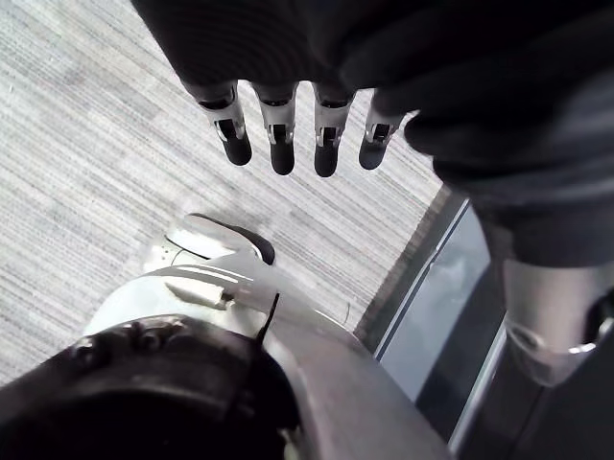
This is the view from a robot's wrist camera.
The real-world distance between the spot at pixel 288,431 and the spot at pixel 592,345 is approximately 9.3 cm.
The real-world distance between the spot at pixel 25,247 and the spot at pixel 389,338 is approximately 65.0 cm.
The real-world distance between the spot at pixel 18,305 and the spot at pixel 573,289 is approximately 73.2 cm.
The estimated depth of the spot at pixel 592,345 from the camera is 7.9 cm.
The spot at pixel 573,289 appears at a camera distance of 7.1 cm.
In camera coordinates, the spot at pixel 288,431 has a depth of 9.6 cm.
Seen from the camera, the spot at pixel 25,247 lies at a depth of 50.7 cm.
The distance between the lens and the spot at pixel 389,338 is 48.9 cm.
